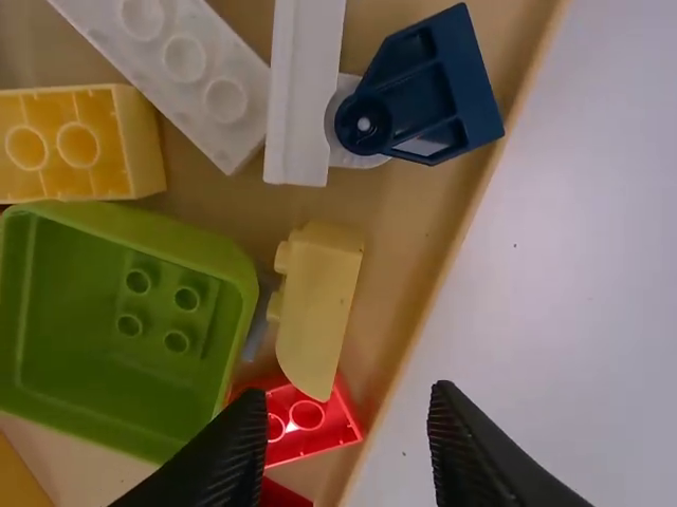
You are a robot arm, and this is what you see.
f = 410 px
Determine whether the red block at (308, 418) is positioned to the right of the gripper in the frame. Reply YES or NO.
NO
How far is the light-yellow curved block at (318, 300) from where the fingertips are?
approx 3.2 cm
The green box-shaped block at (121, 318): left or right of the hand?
Confirmed: left.
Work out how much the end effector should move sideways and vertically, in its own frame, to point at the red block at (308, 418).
The alignment correction needed for the red block at (308, 418) in the end effector's frame is 1.5 cm left and 4.9 cm down.
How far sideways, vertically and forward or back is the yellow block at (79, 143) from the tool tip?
7.9 cm left, 5.0 cm up and 5.2 cm forward to get there.
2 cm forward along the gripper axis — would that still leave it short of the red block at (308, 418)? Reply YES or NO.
YES
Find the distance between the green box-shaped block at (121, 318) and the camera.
That's 13.5 cm.
